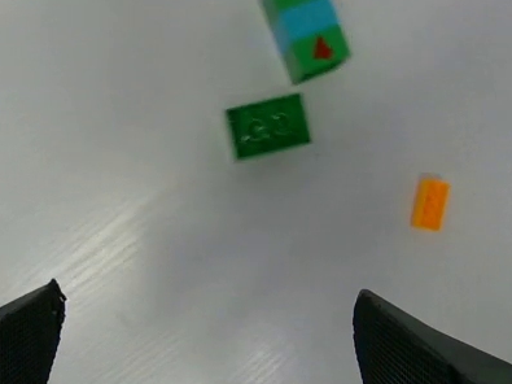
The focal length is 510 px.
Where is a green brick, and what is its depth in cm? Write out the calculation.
Pixel: (271, 125)
Edges: (230, 135), (305, 118)
Apparent size = sqrt((305 - 230)^2 + (135 - 118)^2) = 77 px
True size: about 4.6 cm
Depth = focal length * true size / apparent size = 510 * 4.6 / 77 = 30.5 cm
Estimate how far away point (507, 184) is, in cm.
33.6
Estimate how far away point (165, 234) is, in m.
0.33
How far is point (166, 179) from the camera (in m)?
0.32
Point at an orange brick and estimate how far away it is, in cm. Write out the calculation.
Pixel: (432, 190)
Edges: (425, 227), (435, 179)
Apparent size = sqrt((435 - 425)^2 + (227 - 179)^2) = 49 px
True size: about 3.2 cm
Depth = focal length * true size / apparent size = 510 * 3.2 / 49 = 33.3 cm
